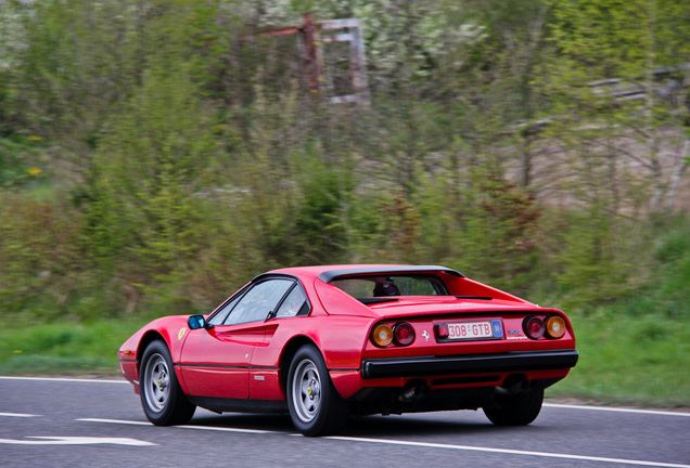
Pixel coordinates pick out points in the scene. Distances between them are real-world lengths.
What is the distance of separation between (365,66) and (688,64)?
1346 centimetres

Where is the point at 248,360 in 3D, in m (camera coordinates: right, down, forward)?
(-0.73, 0.97, 14.74)

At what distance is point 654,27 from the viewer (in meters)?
31.6

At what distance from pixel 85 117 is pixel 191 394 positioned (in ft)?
87.5

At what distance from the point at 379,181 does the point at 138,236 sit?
19.2 ft

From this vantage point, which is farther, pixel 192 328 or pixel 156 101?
pixel 156 101

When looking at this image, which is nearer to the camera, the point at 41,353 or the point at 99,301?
the point at 41,353

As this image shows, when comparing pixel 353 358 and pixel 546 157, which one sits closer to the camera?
pixel 353 358

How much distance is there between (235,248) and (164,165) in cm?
319

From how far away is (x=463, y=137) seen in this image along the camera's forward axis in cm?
3312

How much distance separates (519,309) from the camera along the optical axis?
13680 mm

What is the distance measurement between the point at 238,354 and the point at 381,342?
2.49 meters

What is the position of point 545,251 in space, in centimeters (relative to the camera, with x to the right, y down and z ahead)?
(334, 30, 3219)

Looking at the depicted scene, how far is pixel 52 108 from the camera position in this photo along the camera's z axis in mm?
43719

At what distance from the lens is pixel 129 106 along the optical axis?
38562 millimetres

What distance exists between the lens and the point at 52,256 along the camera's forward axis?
4003 cm

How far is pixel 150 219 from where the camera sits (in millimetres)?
37875

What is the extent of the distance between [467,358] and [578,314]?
1643 cm

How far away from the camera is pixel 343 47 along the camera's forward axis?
47875 mm

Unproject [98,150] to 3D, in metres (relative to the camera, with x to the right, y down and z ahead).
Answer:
(-5.05, -1.72, 39.50)

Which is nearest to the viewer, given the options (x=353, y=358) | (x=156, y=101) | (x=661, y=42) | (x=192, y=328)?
(x=353, y=358)

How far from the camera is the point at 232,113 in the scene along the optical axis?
42.6 meters

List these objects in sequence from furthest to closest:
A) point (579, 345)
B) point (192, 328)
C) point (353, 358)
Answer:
1. point (579, 345)
2. point (192, 328)
3. point (353, 358)
